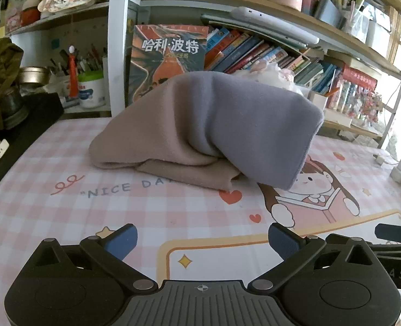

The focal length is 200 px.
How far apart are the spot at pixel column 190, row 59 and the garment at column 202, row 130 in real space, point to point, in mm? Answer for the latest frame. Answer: ~202 mm
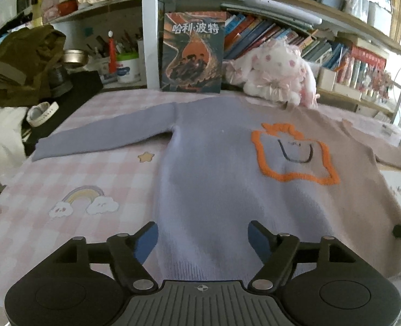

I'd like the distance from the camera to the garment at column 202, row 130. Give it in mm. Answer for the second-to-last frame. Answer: ~281 mm
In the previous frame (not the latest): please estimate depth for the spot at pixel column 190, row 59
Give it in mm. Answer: ~387 mm
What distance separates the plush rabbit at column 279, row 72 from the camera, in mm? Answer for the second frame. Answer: ~447 mm
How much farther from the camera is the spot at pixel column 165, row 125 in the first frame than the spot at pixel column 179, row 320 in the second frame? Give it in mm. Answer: 225 mm
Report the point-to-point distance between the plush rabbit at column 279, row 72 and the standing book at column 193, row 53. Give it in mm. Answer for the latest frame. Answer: ~222 mm
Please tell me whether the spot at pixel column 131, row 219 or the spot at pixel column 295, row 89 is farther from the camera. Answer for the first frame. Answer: The spot at pixel column 295, row 89
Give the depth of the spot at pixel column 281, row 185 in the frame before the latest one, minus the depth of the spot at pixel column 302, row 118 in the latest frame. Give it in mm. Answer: -155 mm
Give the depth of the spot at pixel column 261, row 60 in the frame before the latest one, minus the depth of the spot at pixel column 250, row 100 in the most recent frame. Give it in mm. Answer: -100 mm
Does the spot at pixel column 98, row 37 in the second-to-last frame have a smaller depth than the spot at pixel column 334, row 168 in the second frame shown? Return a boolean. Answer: False
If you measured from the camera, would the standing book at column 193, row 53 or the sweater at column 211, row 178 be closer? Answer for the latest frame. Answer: The sweater
